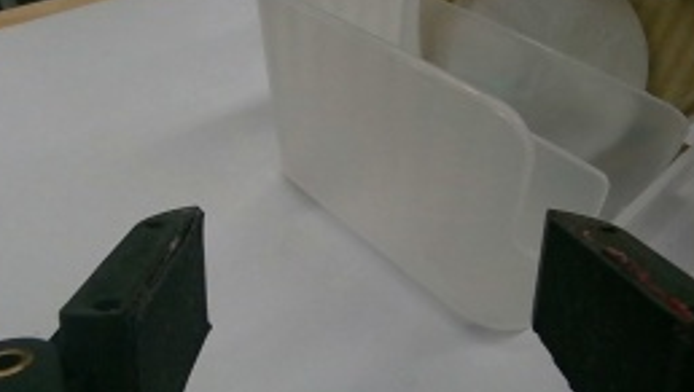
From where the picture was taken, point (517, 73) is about 24 cm away.
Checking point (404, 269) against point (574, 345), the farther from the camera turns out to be point (404, 269).
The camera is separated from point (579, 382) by 9 cm.
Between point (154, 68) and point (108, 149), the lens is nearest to point (108, 149).
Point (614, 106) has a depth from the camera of 22 cm.
